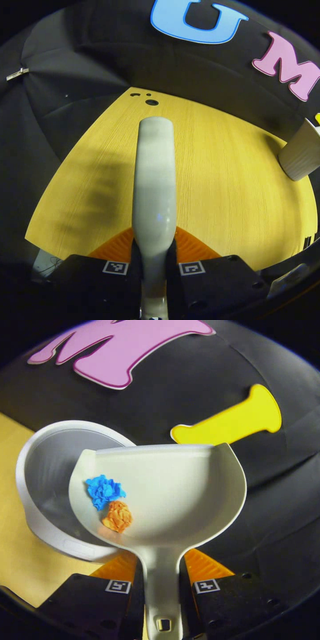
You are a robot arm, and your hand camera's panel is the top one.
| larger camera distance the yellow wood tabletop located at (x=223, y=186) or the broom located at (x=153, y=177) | The yellow wood tabletop. |
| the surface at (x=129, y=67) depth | 533 mm. |
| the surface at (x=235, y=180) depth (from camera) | 385 mm. |
